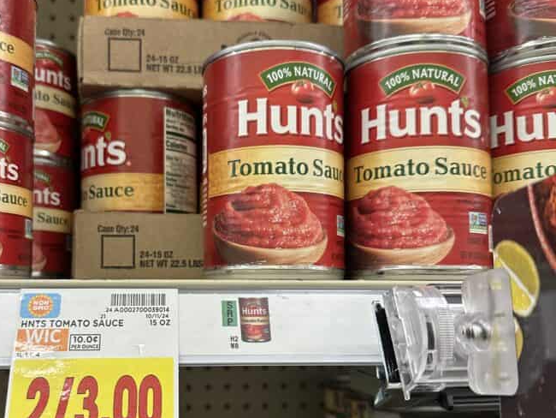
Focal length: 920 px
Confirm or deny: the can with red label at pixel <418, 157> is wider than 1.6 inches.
Yes.
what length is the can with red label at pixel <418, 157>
5.0 inches.
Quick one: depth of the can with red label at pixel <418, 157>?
19.1 inches.
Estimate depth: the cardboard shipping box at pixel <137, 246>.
23.1 inches.
